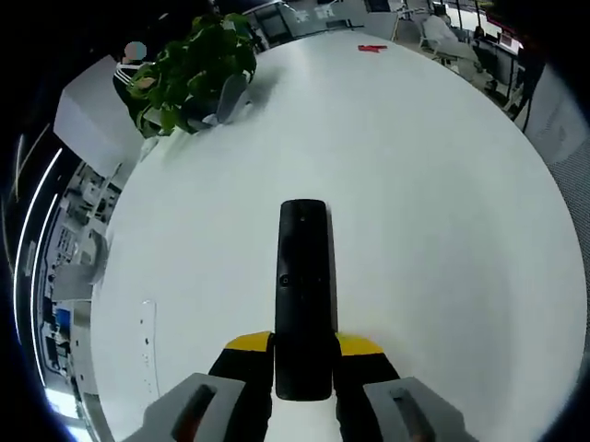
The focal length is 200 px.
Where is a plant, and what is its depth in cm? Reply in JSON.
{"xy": [177, 97], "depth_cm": 26.0}
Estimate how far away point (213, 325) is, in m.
0.158
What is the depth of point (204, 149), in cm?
31.1
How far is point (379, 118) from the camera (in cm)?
19.9
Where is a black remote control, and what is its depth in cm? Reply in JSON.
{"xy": [304, 333], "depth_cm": 10.6}
